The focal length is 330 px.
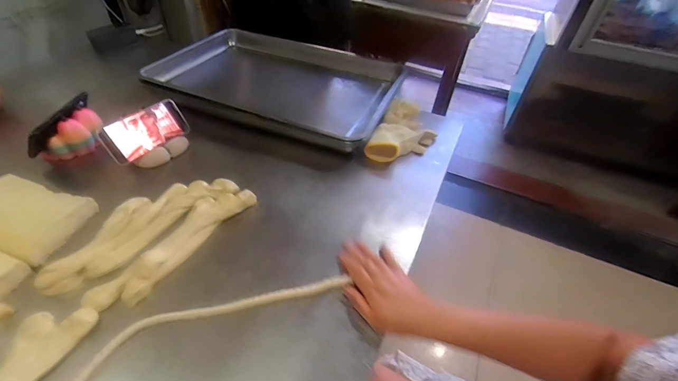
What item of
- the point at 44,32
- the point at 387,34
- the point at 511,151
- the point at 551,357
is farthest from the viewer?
the point at 511,151

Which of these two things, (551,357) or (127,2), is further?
(127,2)

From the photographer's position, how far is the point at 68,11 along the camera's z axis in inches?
55.22

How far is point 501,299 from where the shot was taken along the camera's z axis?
148.5 centimetres

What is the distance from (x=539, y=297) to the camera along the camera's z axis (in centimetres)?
142.2

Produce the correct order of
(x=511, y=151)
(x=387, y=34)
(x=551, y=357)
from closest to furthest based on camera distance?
(x=551, y=357)
(x=387, y=34)
(x=511, y=151)

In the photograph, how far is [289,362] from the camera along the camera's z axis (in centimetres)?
41.2

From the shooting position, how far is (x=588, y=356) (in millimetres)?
392

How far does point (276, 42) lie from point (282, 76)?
0.383 feet

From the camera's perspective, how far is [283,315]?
1.444ft

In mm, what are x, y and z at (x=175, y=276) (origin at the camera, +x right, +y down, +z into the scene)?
(-235, 123, 476)

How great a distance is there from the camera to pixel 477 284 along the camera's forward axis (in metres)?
1.48

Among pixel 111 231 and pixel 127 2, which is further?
pixel 127 2

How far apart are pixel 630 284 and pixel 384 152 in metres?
1.32

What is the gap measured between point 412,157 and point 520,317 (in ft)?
3.83

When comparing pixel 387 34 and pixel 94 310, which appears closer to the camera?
pixel 94 310

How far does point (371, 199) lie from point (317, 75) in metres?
0.54

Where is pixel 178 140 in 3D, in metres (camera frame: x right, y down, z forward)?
(-0.335, -0.105, 0.695)

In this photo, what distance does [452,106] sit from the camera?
93.16 inches

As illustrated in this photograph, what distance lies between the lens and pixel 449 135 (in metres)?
0.81

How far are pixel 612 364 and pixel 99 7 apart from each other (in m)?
2.02

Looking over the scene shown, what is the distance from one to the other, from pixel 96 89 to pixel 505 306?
6.937 ft

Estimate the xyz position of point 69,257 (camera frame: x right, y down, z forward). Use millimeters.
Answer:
(-385, 96, 475)
